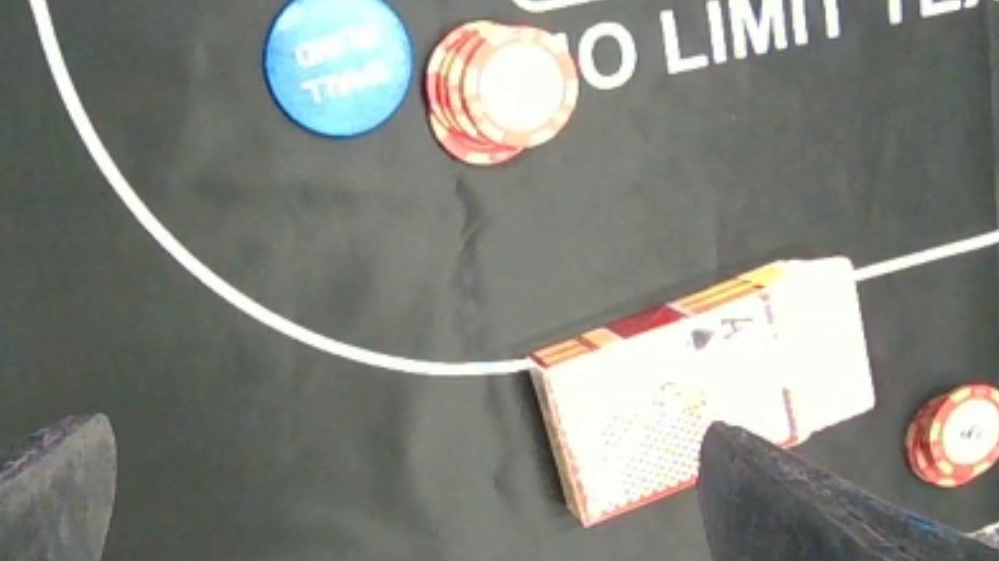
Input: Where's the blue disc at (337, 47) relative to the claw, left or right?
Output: Left.
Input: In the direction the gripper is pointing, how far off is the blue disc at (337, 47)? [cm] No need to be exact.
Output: 20 centimetres.
